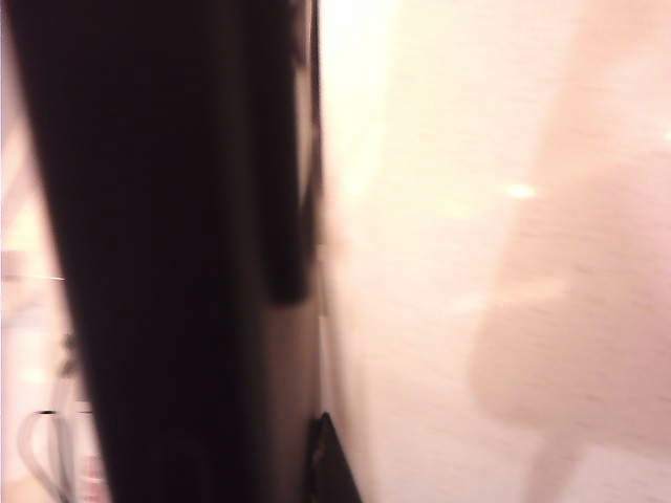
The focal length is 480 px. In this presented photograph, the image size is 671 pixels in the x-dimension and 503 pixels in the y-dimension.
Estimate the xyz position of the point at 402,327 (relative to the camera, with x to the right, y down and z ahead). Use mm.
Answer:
(24, 31, 193)

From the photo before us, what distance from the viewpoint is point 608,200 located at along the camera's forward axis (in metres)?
0.14

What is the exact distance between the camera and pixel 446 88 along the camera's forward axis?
0.18 m

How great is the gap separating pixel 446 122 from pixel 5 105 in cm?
51.6

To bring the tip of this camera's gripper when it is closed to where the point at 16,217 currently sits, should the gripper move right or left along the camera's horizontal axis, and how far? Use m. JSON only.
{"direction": "left", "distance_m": 0.522}

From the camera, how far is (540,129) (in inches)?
6.14

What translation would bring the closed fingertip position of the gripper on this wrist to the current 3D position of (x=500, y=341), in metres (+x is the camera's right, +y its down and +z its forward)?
(0.063, -0.006, 0.066)

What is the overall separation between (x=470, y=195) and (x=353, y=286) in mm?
68

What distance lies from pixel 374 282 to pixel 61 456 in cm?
52.5

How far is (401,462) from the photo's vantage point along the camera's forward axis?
0.619 ft

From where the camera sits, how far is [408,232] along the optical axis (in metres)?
0.19

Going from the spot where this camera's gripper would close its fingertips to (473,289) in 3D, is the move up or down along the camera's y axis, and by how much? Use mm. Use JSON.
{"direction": "up", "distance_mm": 23}

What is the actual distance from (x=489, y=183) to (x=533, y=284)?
0.04m

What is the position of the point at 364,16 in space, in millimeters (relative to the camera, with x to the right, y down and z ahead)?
(11, -108, 222)

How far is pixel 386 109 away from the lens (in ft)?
0.68

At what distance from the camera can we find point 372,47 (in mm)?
216

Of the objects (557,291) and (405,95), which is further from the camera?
(405,95)

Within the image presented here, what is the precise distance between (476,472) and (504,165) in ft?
0.35

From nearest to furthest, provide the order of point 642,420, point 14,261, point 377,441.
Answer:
point 642,420 → point 377,441 → point 14,261

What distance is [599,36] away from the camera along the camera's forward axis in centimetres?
14.4

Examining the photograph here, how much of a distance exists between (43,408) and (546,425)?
662 millimetres

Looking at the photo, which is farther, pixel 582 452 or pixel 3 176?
pixel 3 176

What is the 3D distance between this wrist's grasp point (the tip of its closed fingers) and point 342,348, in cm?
12.2

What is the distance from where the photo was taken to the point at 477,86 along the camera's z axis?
0.17 metres

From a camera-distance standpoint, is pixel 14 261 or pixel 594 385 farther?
pixel 14 261

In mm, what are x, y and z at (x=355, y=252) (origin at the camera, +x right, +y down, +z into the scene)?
(6, 1, 215)

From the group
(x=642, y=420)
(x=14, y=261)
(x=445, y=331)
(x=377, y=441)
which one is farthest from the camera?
(x=14, y=261)
